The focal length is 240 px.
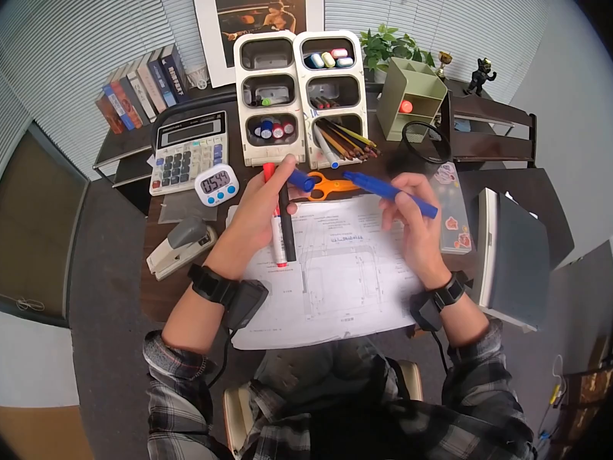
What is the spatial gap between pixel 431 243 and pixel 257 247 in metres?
0.213

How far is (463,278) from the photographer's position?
275mm

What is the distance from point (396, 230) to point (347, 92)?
26.9cm

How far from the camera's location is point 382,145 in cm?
43.3

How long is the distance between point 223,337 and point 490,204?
635 millimetres

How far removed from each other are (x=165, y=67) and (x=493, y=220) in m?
1.110

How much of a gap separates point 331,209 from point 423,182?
0.476ft

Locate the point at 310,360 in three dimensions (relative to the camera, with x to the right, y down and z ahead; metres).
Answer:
(0.012, 0.252, 0.406)

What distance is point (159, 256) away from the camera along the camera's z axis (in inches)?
11.41

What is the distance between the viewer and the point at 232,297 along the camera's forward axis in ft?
0.881

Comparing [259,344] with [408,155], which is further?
[408,155]

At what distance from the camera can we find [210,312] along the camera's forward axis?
0.858 feet

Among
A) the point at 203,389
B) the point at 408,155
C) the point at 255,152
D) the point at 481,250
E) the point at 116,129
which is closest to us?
the point at 203,389

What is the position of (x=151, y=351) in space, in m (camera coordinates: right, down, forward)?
(-0.190, 0.155, 0.217)

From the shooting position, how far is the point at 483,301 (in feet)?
1.205

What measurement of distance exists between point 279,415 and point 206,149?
51.9 cm

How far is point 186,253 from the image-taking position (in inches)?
12.75

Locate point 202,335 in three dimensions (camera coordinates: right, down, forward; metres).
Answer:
(-0.128, 0.133, 0.253)

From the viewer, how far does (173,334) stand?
0.787 feet

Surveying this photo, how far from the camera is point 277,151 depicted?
371 millimetres

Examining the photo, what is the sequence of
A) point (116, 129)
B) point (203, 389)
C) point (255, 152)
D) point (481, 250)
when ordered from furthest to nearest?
1. point (116, 129)
2. point (481, 250)
3. point (255, 152)
4. point (203, 389)

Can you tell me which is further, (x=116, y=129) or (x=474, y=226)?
(x=116, y=129)

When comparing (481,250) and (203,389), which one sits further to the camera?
(481,250)
